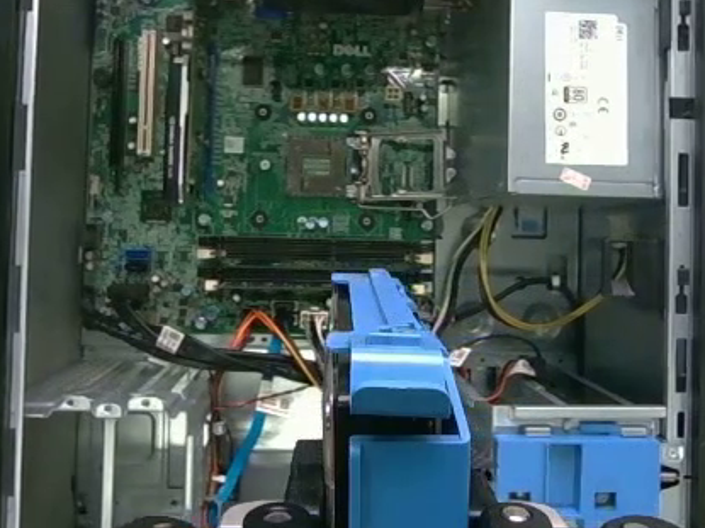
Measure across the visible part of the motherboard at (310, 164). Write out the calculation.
Real span ~ 24.9 cm
Edges: (88, 153), (448, 172)
Span in pixels = sqrt((448 - 88)**2 + (172 - 153)**2) = 361 px
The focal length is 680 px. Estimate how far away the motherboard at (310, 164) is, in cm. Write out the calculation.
Depth = focal length * real span / span in pixels = 680 * 24.9 / 361 = 46.9 cm
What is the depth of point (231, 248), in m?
0.465
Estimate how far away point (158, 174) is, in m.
0.472
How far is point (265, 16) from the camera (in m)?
0.477
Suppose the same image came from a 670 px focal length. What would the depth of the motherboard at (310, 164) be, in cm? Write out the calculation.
Depth = focal length * real span / span in pixels = 670 * 24.9 / 361 = 46.2 cm
